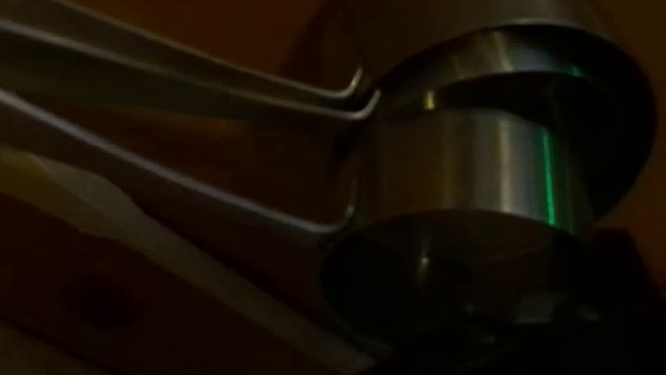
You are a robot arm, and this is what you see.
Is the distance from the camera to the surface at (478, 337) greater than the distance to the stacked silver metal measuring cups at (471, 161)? No
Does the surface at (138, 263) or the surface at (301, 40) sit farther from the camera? The surface at (138, 263) is farther.
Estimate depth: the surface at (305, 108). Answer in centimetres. It's 17.0cm away.
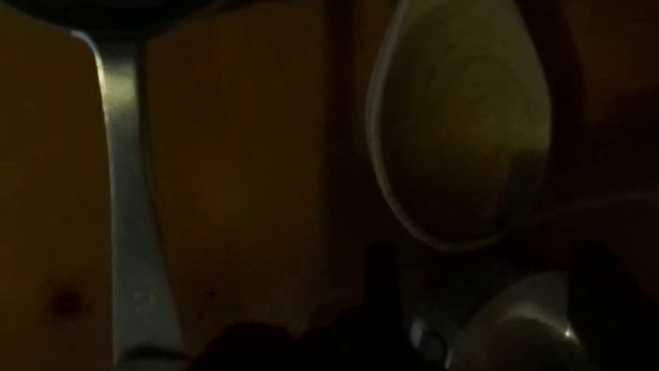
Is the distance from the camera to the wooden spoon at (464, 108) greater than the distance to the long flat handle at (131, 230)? Yes
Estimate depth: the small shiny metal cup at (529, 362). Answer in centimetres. It's 21.3cm away.
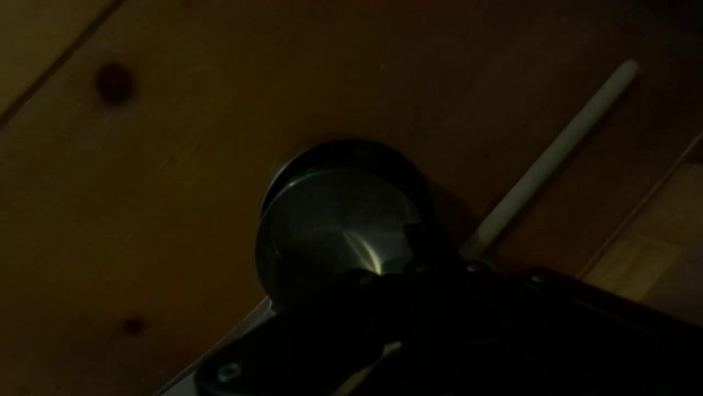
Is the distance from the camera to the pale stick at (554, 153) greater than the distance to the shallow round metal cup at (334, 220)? Yes
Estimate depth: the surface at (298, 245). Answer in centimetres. It's 16.9cm away.
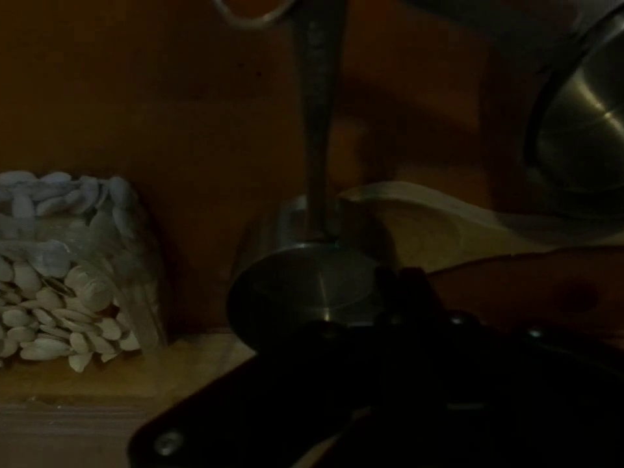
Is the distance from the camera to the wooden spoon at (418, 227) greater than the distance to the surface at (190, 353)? No
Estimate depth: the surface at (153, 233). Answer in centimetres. It's 24.4cm away.
